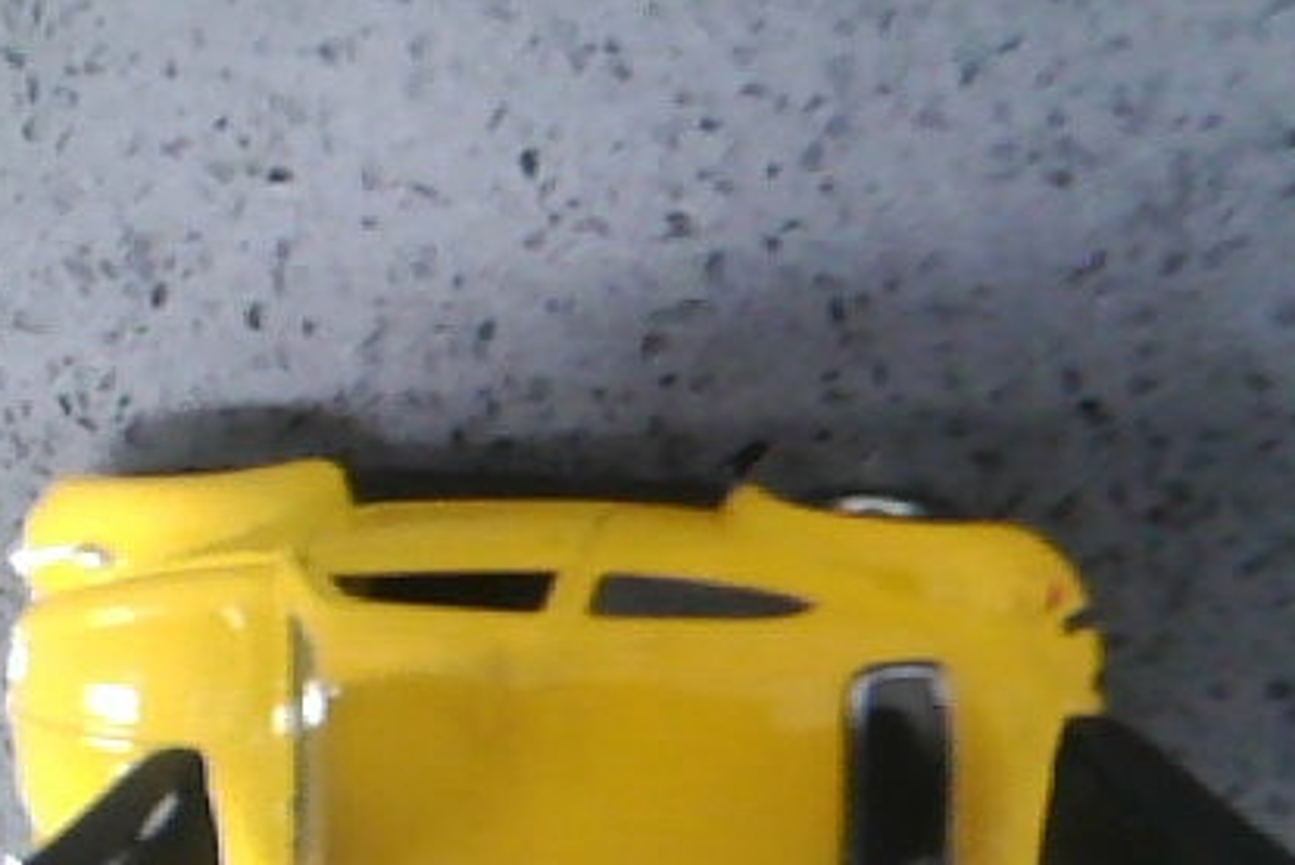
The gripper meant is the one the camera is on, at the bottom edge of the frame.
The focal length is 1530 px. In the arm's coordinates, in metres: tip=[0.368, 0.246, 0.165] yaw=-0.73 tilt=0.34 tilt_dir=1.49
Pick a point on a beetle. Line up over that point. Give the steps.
Beetle: at (575, 763)
Spot straight below the gripper: (680, 818)
Error right in the picture ~ -0.008 m
Error up in the picture ~ 0.005 m
Picture right, in the arm's axes = (cos(yaw), sin(yaw)) = (cos(-0.73), sin(-0.73)) = (0.745, -0.667)
Picture up, in the arm's axes = (-sin(yaw), cos(yaw)) = (0.667, 0.745)
Move = error right * picture right + error up * picture up = -0.008 * (0.745, -0.667) + 0.005 * (0.667, 0.745) = (-0.003, 0.009) m
Target = tip + move = (0.368, 0.246) + (-0.003, 0.009) = (0.365, 0.255) m
Distance to move = sqrt((-0.003)**2 + 0.009**2) = 0.009 m
Lined up before the move (within 0.02 m)? 0.009 < 0.02, so yes
